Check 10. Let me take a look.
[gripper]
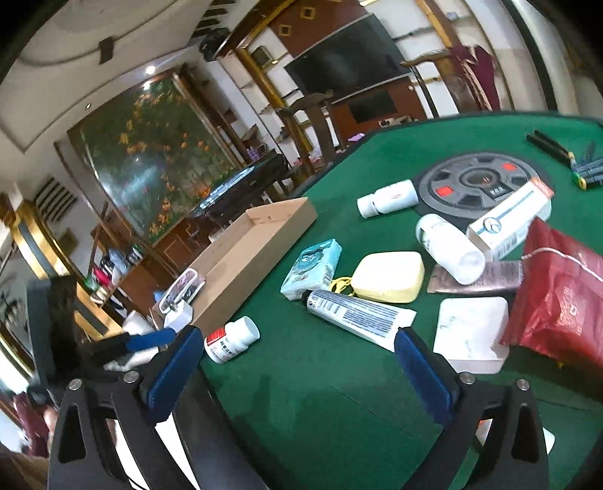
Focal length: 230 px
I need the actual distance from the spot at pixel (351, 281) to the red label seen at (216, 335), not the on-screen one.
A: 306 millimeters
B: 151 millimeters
B
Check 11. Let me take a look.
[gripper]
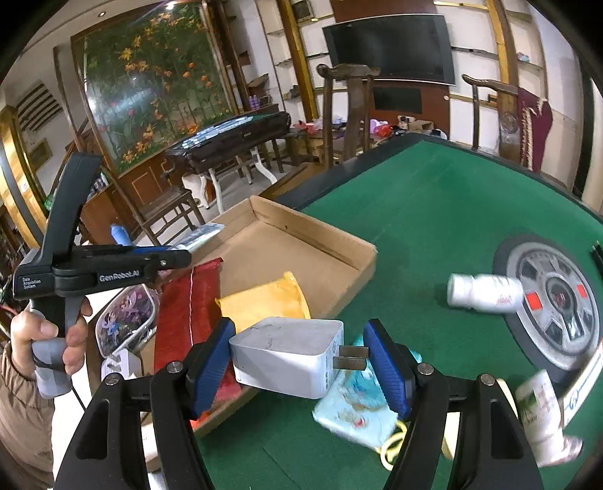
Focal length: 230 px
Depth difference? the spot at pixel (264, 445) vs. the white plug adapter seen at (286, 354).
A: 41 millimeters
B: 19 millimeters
A
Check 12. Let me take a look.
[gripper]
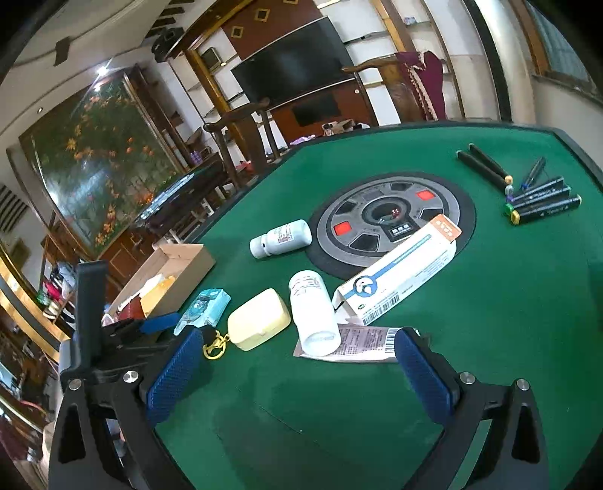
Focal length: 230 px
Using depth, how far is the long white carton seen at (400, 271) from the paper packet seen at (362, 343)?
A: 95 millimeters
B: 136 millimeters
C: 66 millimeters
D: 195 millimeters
C
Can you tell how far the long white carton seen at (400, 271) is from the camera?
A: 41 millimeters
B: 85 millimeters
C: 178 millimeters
C
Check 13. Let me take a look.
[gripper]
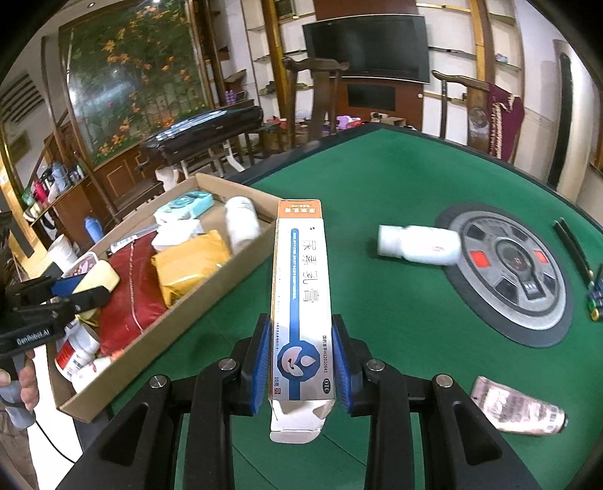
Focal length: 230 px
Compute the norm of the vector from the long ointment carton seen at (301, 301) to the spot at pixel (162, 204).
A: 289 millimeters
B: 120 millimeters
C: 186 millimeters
A
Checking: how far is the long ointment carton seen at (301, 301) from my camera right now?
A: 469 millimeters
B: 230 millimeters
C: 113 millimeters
C
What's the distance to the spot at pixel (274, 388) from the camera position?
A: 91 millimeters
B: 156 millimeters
A
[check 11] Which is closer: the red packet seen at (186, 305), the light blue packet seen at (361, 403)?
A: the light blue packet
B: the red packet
A
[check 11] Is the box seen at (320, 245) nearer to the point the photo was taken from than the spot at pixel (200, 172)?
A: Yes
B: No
A
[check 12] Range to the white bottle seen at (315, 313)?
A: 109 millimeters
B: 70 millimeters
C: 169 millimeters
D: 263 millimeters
C
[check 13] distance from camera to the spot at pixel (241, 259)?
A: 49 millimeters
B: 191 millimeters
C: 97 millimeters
B
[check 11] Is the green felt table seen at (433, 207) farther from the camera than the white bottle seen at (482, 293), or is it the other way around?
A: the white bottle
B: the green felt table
B
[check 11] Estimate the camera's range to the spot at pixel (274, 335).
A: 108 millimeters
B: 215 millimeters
A
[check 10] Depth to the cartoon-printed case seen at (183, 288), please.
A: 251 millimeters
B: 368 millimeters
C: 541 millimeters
B
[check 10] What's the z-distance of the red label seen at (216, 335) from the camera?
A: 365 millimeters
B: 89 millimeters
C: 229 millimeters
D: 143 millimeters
C
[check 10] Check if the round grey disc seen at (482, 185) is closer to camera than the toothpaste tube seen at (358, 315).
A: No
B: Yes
A
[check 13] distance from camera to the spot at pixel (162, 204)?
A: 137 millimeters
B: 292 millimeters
B
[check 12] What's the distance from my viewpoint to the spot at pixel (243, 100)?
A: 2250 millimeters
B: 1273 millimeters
A
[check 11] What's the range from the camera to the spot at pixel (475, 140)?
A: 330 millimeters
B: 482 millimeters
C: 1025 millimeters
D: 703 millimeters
D
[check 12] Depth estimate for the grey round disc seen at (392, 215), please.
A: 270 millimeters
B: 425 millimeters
A
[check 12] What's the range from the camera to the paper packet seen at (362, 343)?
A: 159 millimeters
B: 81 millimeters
A
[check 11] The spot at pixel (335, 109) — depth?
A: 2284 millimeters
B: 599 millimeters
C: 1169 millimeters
A
